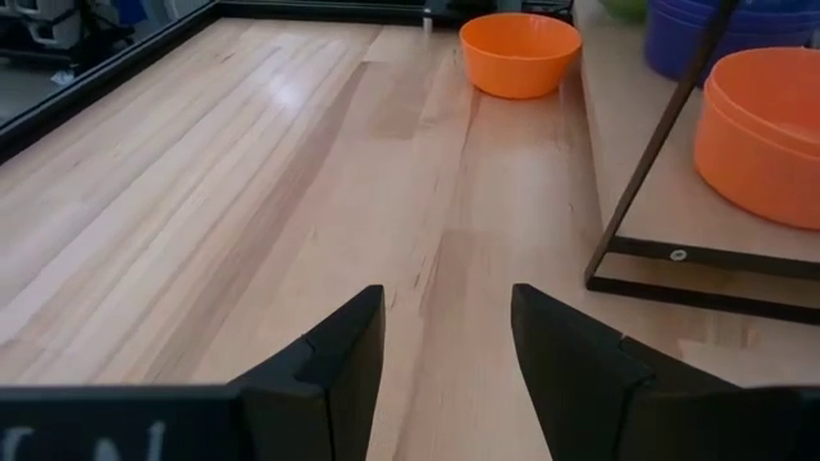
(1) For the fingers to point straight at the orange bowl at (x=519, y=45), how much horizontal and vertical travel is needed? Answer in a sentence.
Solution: The alignment correction needed for the orange bowl at (x=519, y=45) in the end effector's frame is 10.5 cm right and 9.6 cm up.
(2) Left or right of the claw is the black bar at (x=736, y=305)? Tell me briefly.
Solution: The black bar at (x=736, y=305) lies to the gripper's right.
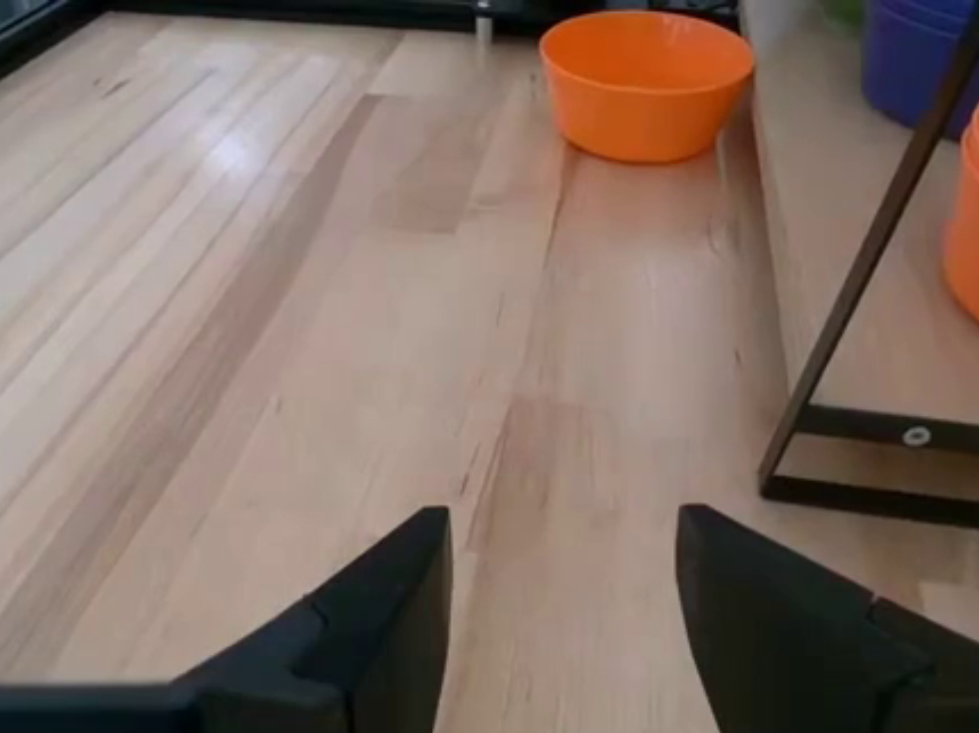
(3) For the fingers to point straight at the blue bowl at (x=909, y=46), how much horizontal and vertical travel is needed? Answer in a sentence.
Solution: The alignment correction needed for the blue bowl at (x=909, y=46) in the end effector's frame is 16.9 cm right and 9.9 cm up.
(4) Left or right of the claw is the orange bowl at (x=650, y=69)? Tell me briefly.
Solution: The orange bowl at (x=650, y=69) lies to the gripper's right.
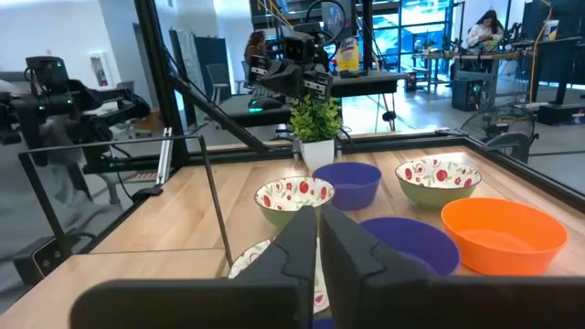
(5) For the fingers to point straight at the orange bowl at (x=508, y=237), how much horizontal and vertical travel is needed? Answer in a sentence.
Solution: The alignment correction needed for the orange bowl in the end effector's frame is 27.8 cm right and 16.9 cm down.
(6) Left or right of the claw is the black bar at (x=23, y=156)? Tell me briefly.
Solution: The black bar at (x=23, y=156) lies to the gripper's left.
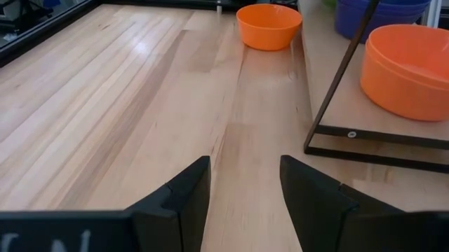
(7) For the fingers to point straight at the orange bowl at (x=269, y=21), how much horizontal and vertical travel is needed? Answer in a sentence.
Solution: The alignment correction needed for the orange bowl at (x=269, y=21) in the end effector's frame is 7.4 cm right and 10.3 cm up.
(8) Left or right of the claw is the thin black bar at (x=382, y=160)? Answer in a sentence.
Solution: The thin black bar at (x=382, y=160) lies to the gripper's right.
